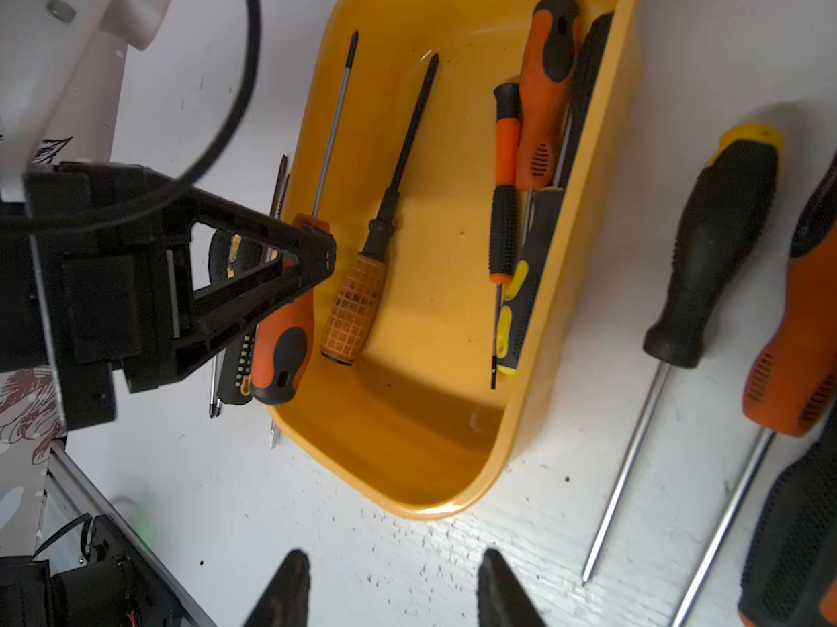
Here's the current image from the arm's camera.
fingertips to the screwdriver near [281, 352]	13 cm
